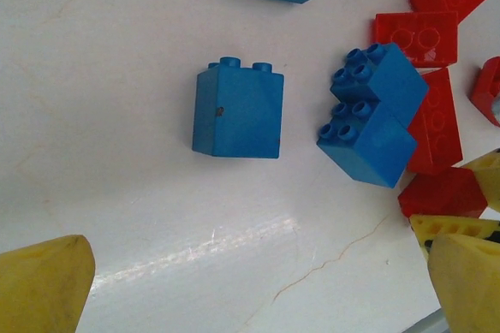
how far forward along the gripper's pointing direction is the lone blue block relative to the finger tips
In centimeters, please. Digits only. 6
Could you tell me how far to the left or right the lone blue block is from the fingers, in centimeters? left: 1
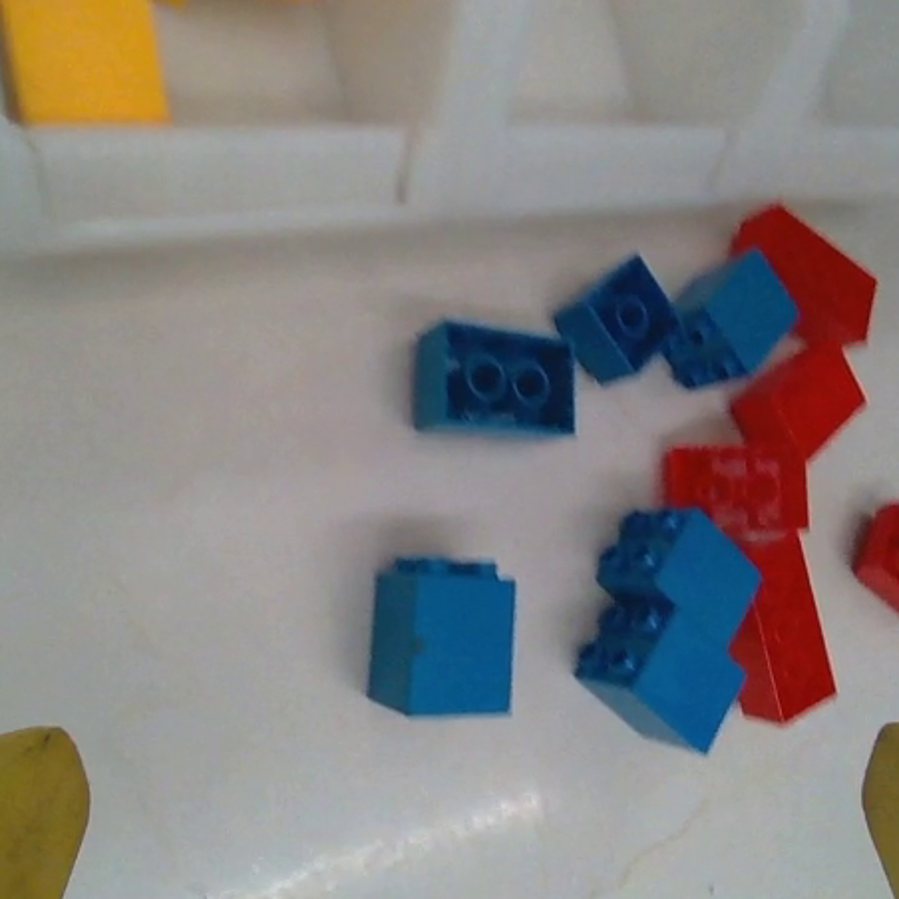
how far forward along the gripper's pointing direction is the legos relative to the finger tips
In centimeters, please. Digits only. 10
Could you tell me how far to the left or right the white tray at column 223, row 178 is from the fingers, in centimeters? left: 6
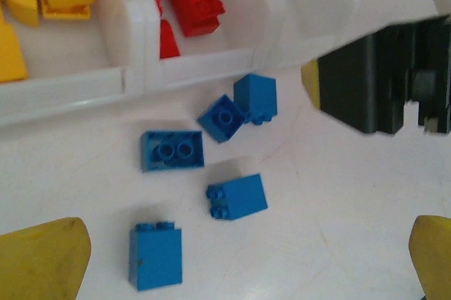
how far forward along the gripper's pointing direction is the tray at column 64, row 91 relative to the finger tips
In centimeters, please. Digits only. 13
Could you tell me how far to the left or right the tray is from the fingers, in centimeters? left: 12
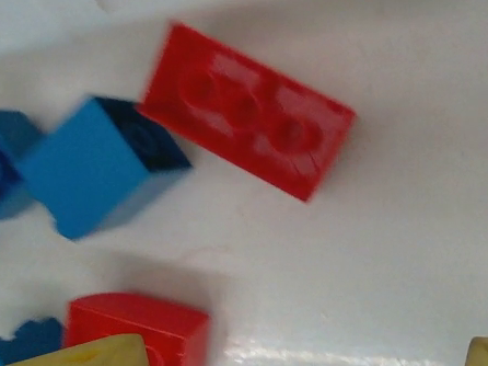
how far forward along the gripper's pointing direction is the blue neighbour at column 95, row 166 relative to the finger tips
In centimeters, please. Digits only. 6
Could you tell me how far to the left or right the blue neighbour at column 95, row 166 is from the fingers, in centimeters? left: 7
